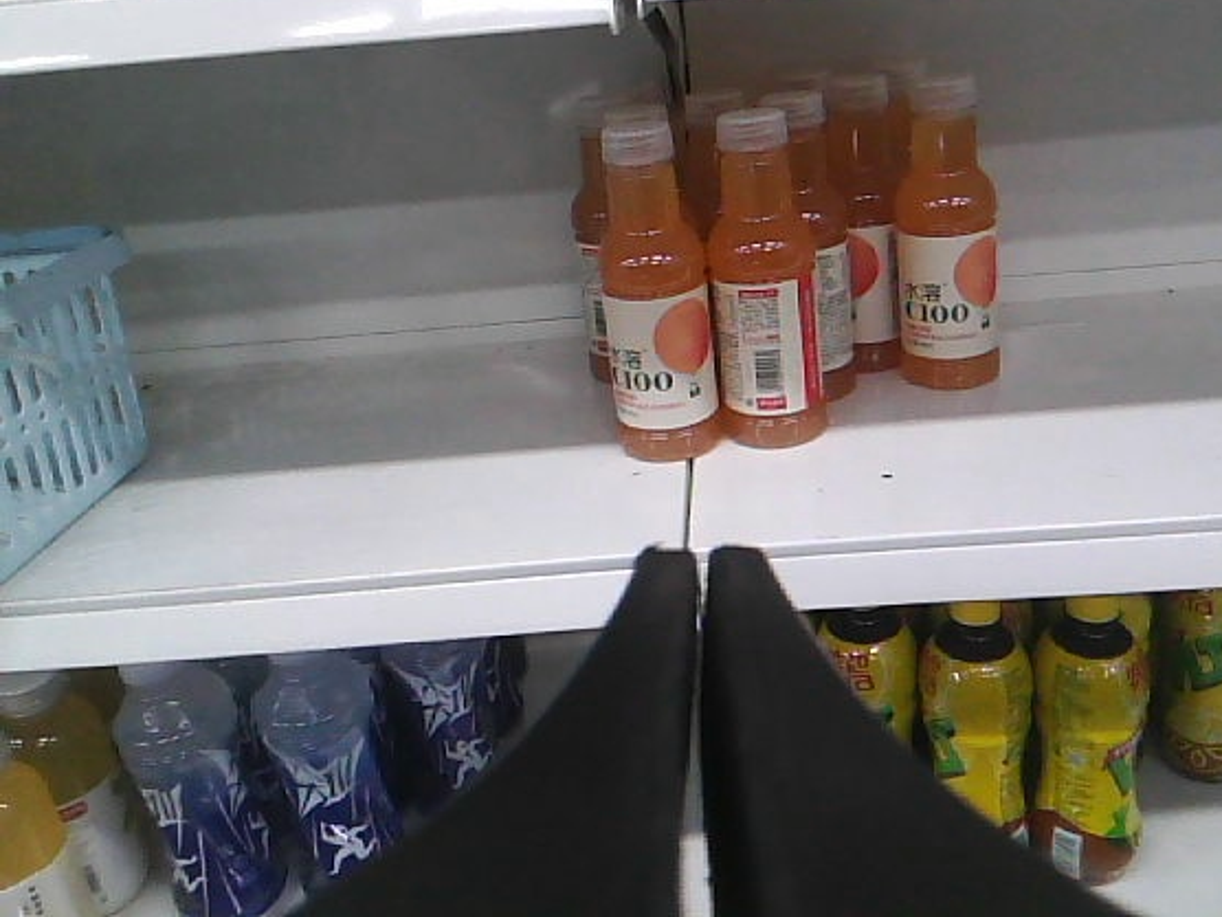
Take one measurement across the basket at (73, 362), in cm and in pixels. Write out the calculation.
Real size ≈ 18.1 cm
Edge pixels: (73, 229), (73, 520)
Size in pixels = 520 − 229 = 291 px
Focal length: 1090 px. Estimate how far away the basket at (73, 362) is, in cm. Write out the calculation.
Depth = focal length × real size / size in pixels = 1090 × 18.1 / 291 = 67.8 cm
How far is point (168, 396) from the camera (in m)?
0.828
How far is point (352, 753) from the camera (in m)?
0.694
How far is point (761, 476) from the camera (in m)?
0.625
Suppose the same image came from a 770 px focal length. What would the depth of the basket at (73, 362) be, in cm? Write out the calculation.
Depth = focal length × real size / size in pixels = 770 × 18.1 / 291 = 47.9 cm
